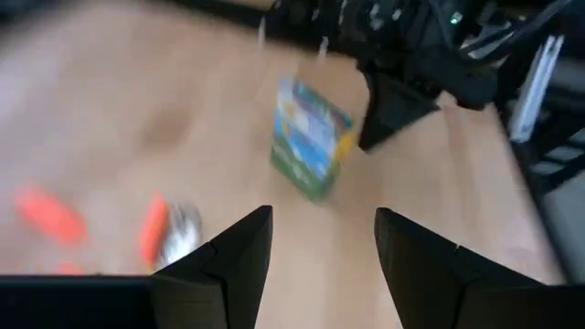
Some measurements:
Q: Is the green-and-yellow printed box seen at (x=312, y=135) positioned less than 10 inches from the arm's fingertips? Yes or no?
A: Yes
